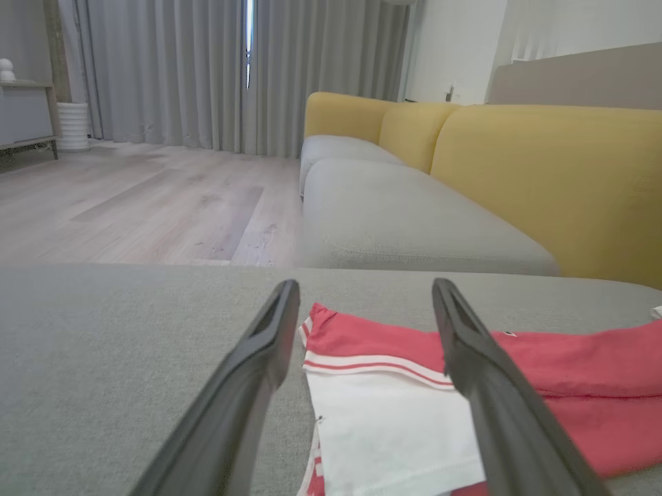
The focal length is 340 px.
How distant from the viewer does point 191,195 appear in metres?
2.004

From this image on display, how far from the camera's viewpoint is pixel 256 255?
1.358 m

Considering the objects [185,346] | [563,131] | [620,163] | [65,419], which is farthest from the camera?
[563,131]

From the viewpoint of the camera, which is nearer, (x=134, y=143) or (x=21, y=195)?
(x=21, y=195)

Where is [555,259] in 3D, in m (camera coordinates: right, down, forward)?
(0.523, 0.025, 0.732)

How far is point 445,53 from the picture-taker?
2301 millimetres

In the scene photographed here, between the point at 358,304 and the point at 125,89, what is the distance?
3.813m

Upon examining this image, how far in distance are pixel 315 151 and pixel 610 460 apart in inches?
72.32

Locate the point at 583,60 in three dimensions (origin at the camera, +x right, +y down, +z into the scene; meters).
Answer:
(0.882, -0.665, 1.097)

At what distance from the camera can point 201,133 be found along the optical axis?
11.431 feet

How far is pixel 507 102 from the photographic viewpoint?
1.560 meters

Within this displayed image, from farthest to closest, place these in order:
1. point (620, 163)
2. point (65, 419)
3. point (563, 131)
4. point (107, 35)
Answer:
point (107, 35), point (563, 131), point (620, 163), point (65, 419)

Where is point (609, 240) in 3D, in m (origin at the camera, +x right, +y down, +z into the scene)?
(0.583, -0.018, 0.643)

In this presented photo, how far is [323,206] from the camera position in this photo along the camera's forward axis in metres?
0.878

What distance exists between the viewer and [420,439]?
199mm

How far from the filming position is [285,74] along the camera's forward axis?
3.337 meters

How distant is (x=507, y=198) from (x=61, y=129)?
3.117 m

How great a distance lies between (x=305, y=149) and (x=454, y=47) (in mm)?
1176

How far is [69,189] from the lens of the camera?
1.880 m

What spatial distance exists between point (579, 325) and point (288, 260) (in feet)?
3.541

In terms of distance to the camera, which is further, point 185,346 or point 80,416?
point 185,346

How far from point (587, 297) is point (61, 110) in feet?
11.013

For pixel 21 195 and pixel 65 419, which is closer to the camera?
pixel 65 419
